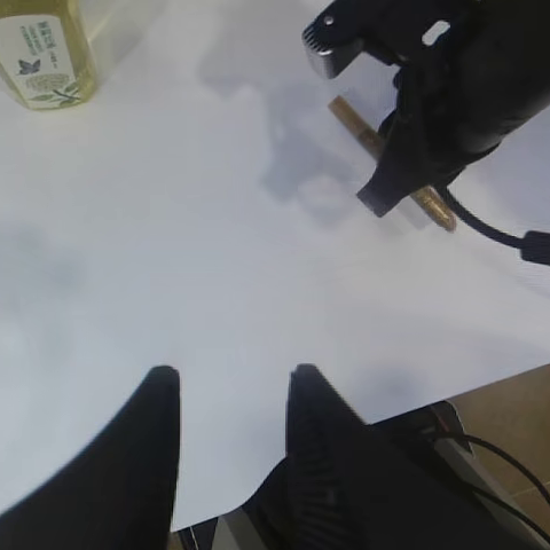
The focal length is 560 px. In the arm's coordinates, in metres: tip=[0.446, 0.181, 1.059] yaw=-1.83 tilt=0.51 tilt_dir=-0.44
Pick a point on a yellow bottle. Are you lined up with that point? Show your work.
Yellow bottle: pixel (33, 39)
Where the gripper would land: (186, 353)
Gap right in the picture ≈ -0.096 m
Gap up in the picture ≈ 0.182 m
Picture right, in the arm's axes = (cos(yaw), sin(yaw)) = (cos(-1.83), sin(-1.83)) = (-0.256, -0.967)
Picture up, in the arm's axes = (-sin(yaw), cos(yaw)) = (0.967, -0.256)
Move = gap right × picture right + gap up × picture up = -0.096 × (-0.256, -0.967) + 0.182 × (0.967, -0.256) = (0.201, 0.046) m
Goal = tip + move = (0.446, 0.181) + (0.201, 0.046) = (0.647, 0.227) m
Length of the move = √(0.201² + 0.046²) = 0.206 m
Lined up (within 0.02 m)? 0.206 ≥ 0.02, so no
